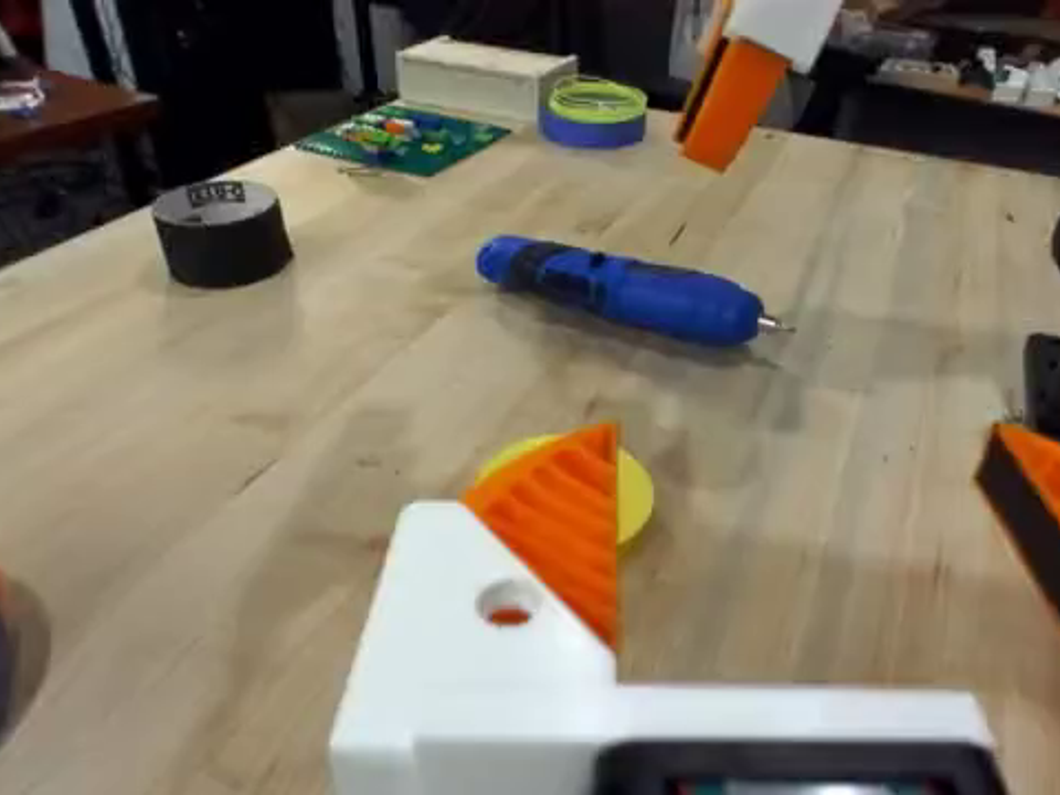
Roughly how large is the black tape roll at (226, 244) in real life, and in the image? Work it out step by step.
Real size ≈ 8.1 cm
Edges: (164, 248), (281, 219)
Size in pixels = √((281 - 164)² + (248 - 219)²) = 121 px
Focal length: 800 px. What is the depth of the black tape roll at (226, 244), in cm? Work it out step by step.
Distance = focal length × real size / size in pixels = 800 × 8.1 / 121 = 53.6 cm
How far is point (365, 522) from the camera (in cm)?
39.7
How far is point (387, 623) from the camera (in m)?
0.12
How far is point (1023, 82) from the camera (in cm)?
162.6
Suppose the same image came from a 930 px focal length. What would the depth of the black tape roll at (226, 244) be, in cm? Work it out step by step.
Distance = focal length × real size / size in pixels = 930 × 8.1 / 121 = 62.3 cm
